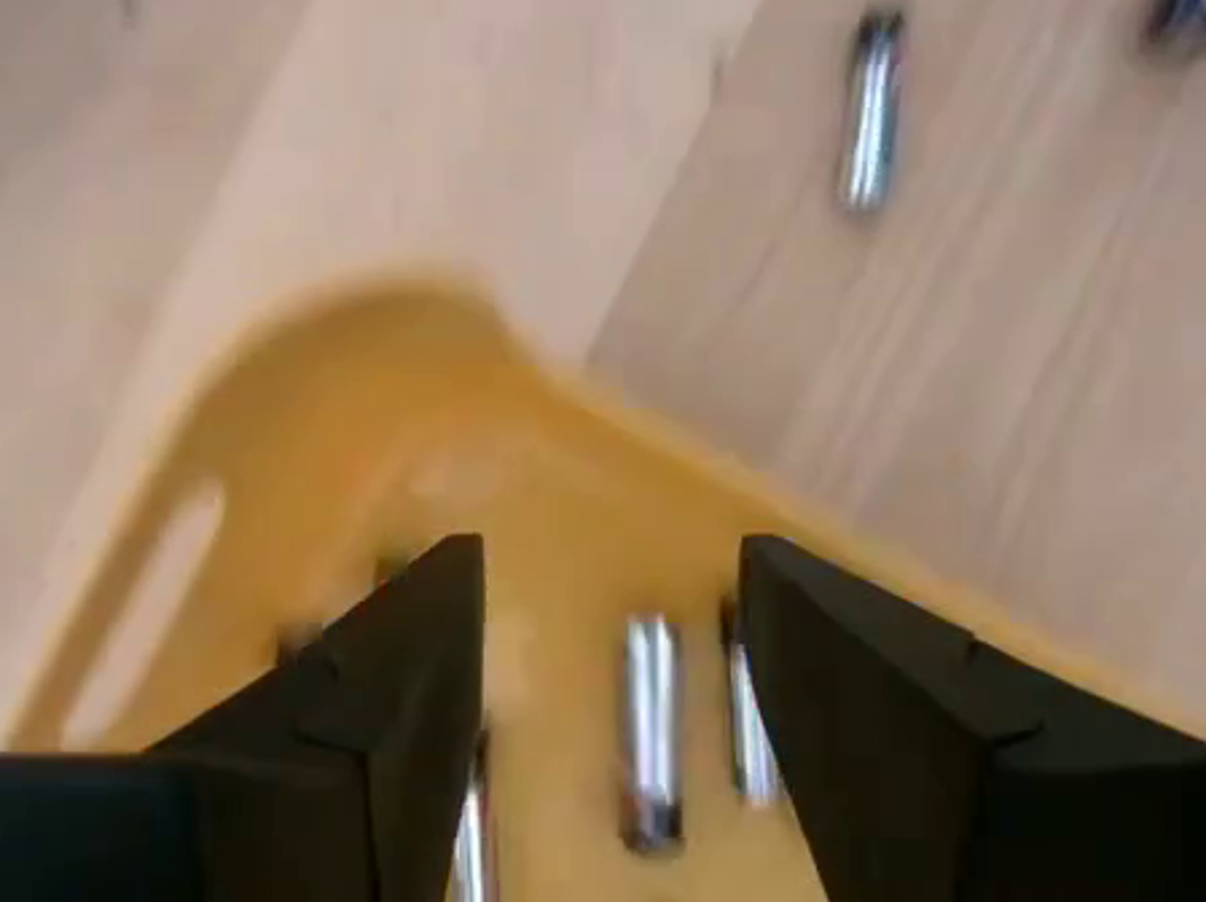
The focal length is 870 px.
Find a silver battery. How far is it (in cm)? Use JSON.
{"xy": [654, 645], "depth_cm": 19.9}
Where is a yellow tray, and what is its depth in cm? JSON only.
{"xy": [380, 433], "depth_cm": 20.5}
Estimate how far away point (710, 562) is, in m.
0.202
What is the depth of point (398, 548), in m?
0.205
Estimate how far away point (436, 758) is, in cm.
7.9
